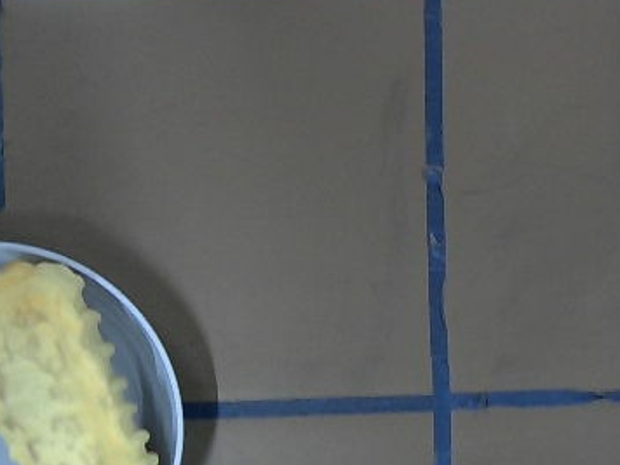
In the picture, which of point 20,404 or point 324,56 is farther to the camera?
point 324,56

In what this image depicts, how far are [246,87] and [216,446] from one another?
20.3 cm

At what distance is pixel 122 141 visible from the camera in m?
0.470

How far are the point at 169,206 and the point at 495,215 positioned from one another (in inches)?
7.23

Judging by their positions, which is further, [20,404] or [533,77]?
[533,77]

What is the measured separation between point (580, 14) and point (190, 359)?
0.296 m

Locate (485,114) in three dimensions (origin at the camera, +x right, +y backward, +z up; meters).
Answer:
(0.099, -0.455, 0.068)

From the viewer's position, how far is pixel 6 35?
1.565 feet

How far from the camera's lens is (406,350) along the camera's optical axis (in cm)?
45.3

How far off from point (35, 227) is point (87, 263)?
0.035 meters

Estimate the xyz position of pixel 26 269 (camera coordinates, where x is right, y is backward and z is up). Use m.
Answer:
(-0.145, -0.438, -0.020)

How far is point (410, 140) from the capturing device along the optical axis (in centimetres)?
45.7

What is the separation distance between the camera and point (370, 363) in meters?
0.455

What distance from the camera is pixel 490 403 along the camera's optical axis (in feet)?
1.471

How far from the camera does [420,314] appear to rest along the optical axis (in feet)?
1.488

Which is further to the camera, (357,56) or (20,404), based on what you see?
(357,56)

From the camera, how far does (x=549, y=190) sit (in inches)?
17.73

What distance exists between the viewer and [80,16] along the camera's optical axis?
1.555 feet

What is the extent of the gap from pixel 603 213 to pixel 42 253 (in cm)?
30.8

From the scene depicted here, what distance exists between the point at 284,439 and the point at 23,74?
0.250 m

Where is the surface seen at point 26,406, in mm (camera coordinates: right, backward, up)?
(-142, -423, -88)
